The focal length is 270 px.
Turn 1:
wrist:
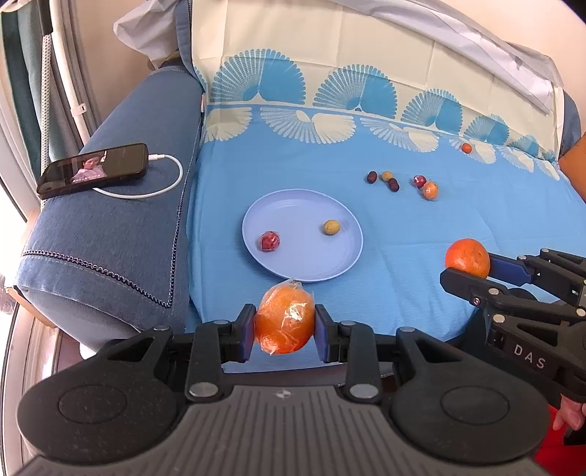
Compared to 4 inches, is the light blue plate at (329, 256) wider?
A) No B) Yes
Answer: B)
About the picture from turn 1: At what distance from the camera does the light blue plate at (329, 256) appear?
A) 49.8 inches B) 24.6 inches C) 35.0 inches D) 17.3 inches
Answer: D)
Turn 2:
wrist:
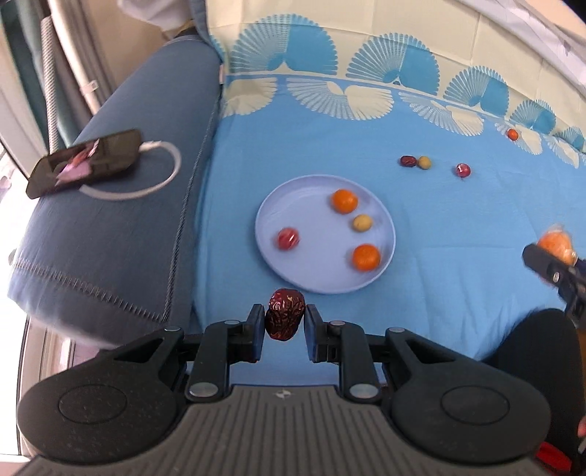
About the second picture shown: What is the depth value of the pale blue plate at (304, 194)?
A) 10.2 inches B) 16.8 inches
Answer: B)
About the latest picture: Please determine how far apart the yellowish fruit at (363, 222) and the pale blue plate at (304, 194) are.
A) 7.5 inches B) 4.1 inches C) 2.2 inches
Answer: B)
